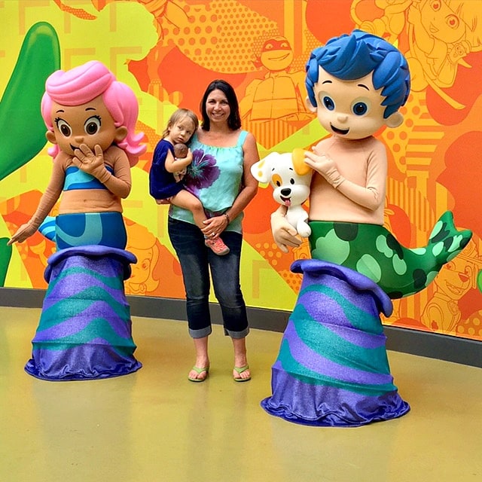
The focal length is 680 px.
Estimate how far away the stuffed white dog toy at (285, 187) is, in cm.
279.5
